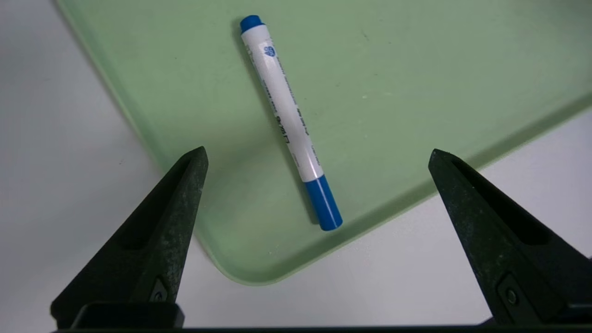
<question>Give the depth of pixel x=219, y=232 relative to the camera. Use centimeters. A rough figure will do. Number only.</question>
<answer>20</answer>
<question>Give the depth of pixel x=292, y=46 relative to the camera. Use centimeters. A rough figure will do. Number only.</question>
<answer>20</answer>
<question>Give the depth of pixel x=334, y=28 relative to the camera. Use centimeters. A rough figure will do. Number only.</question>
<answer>20</answer>
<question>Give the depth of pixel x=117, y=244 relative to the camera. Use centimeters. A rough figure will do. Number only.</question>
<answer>7</answer>
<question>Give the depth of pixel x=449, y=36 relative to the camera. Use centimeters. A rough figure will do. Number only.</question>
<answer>21</answer>
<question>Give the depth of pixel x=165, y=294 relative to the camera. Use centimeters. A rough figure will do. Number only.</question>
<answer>8</answer>
